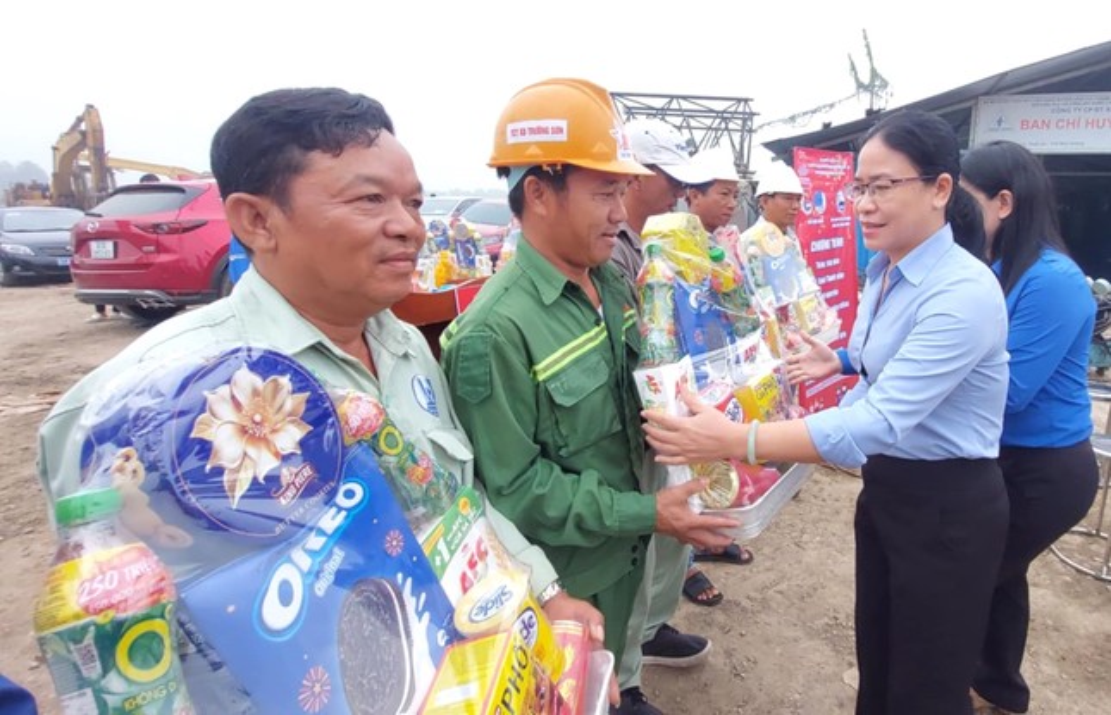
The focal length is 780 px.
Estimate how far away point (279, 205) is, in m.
1.003
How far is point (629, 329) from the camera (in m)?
1.511
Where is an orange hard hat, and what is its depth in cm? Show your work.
Pixel: (564, 130)
Edges: (498, 121), (627, 138)
Apparent size = √((627 − 498)² + (138 − 121)²) = 130 px
Physical size ≈ 21.9 cm
Depth = focal length × physical size / apparent size = 780 × 21.9 / 130 = 131.4 cm
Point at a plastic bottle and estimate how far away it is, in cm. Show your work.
Pixel: (657, 310)
Edges: (653, 243), (660, 364)
Apparent size = √((660 − 653)² + (364 − 243)²) = 121 px
Physical size ≈ 21.6 cm
Depth = focal length × physical size / apparent size = 780 × 21.6 / 121 = 139.2 cm
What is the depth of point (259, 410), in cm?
76.8
